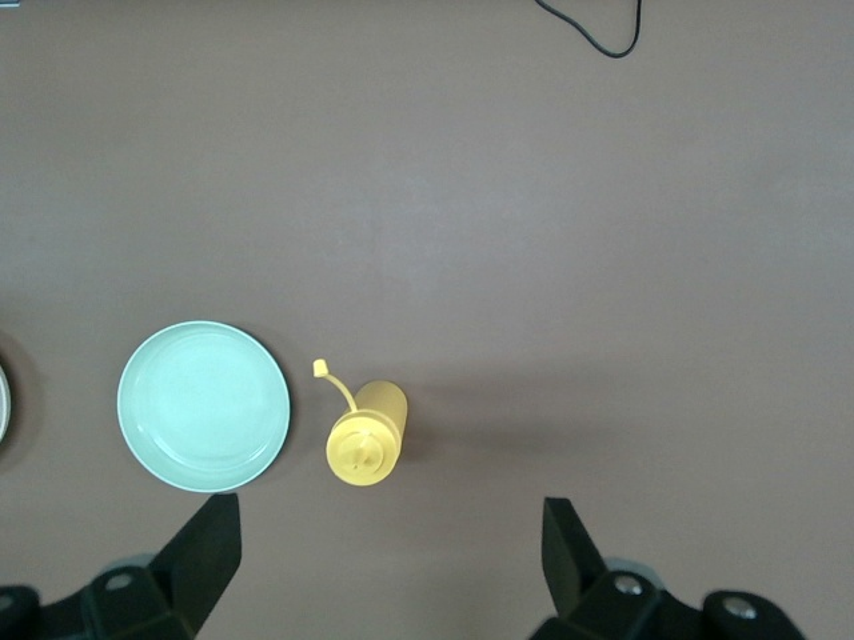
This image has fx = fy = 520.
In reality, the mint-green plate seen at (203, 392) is 20 cm wide.
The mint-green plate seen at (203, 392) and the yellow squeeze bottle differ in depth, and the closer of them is the yellow squeeze bottle.
